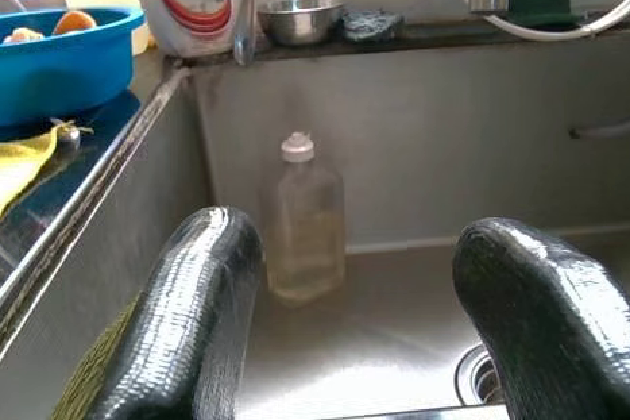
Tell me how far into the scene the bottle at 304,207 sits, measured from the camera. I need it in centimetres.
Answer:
Approximately 50.4 cm.
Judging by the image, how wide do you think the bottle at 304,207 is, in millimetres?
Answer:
Approximately 79 mm.
